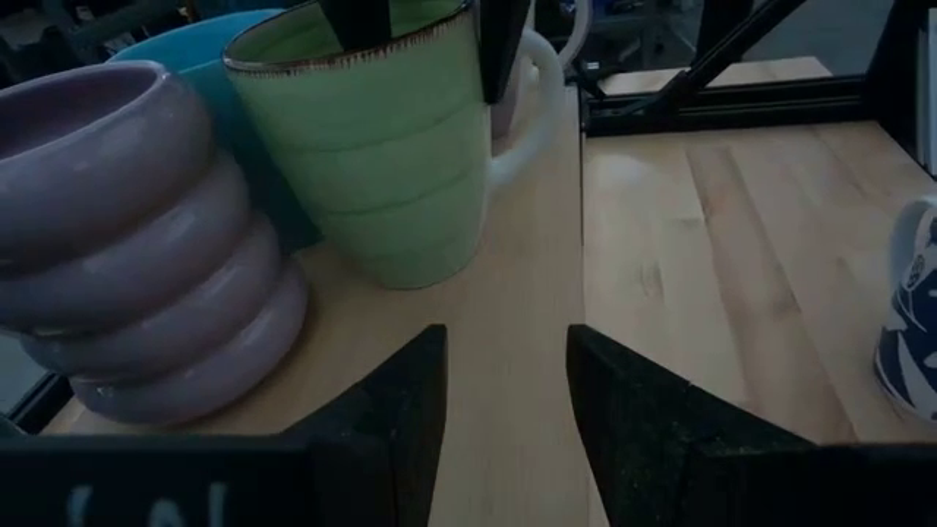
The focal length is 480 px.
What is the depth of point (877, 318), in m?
0.33
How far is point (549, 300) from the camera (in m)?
0.19
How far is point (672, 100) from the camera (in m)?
0.54
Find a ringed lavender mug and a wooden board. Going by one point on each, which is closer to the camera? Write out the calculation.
Ringed lavender mug: pixel (139, 249), depth: about 12.5 cm
Wooden board: pixel (513, 294), depth: about 19.4 cm
Compare the depths: 12.5 < 19.4
Closer: ringed lavender mug
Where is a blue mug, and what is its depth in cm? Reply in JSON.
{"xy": [191, 44], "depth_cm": 23.5}
